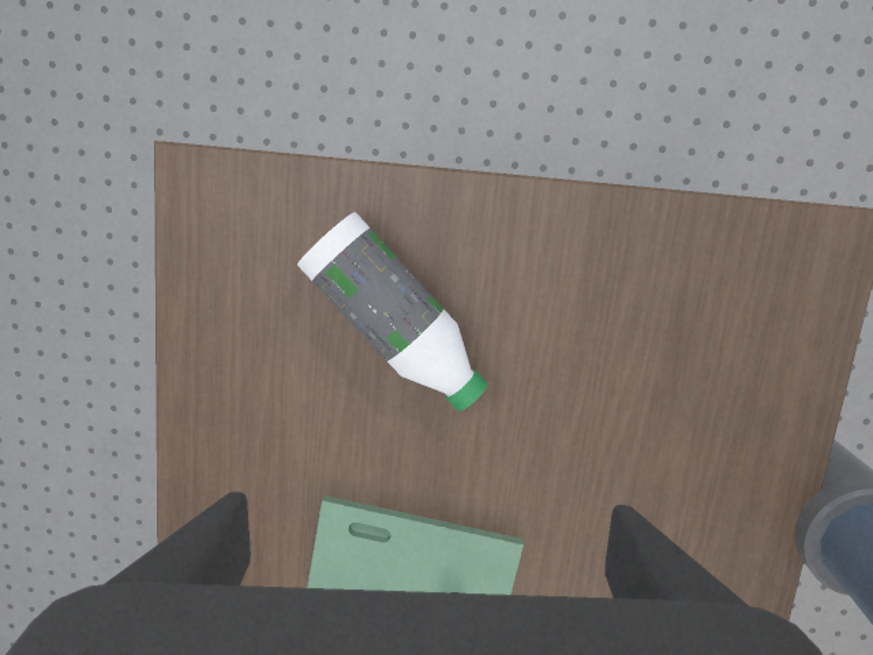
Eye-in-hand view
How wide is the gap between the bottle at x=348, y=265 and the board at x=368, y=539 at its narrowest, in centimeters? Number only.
10.8
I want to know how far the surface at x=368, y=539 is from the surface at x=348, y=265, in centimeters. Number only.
23.3
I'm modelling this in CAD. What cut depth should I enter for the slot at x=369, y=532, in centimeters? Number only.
0.7
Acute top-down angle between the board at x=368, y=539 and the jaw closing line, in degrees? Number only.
9
